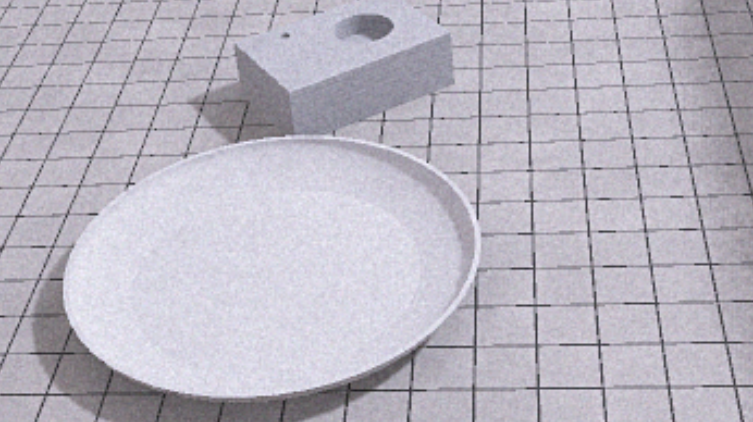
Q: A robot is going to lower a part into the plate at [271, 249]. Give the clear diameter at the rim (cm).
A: 17.1
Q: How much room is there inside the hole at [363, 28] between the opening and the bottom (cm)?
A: 1.1
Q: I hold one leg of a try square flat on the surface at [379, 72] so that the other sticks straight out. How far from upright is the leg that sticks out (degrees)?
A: 89
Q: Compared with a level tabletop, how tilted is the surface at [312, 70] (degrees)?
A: 2
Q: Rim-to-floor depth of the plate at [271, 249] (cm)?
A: 1.3
